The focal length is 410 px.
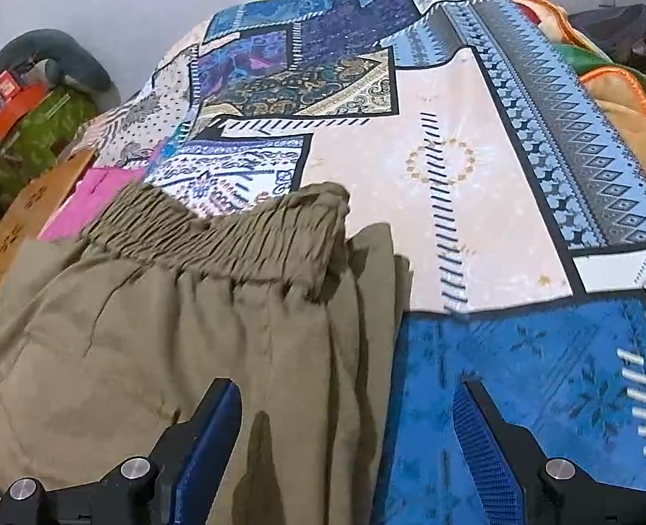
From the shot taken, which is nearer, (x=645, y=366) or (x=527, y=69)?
(x=645, y=366)

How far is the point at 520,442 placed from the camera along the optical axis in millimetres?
75

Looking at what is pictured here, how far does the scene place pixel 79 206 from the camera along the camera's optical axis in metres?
0.548

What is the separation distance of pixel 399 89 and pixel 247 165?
17.6 cm

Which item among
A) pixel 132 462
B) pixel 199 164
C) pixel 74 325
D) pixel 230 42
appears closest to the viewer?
pixel 132 462

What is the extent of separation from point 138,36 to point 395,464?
181.3 cm

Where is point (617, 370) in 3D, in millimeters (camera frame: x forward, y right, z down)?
(146, 134, 48)

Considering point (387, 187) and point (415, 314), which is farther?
point (387, 187)

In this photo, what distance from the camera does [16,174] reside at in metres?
1.343

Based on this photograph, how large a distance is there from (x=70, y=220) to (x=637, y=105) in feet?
2.324

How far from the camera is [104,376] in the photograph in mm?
162

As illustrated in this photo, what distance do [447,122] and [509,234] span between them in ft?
0.465

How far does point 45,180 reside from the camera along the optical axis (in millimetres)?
848

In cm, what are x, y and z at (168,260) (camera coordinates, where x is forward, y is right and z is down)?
(20.2, -8.0, -0.2)

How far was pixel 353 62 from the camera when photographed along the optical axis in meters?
0.420

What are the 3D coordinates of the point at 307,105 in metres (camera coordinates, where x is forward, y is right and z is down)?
(0.383, -0.017, -0.156)

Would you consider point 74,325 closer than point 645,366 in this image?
No

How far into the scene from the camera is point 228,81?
2.068 feet

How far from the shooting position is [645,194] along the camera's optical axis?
0.679 ft

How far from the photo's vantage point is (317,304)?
175 millimetres

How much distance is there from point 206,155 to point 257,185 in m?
0.074

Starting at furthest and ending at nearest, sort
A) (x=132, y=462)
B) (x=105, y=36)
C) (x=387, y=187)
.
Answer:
(x=105, y=36) > (x=387, y=187) > (x=132, y=462)

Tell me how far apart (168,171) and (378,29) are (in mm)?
372
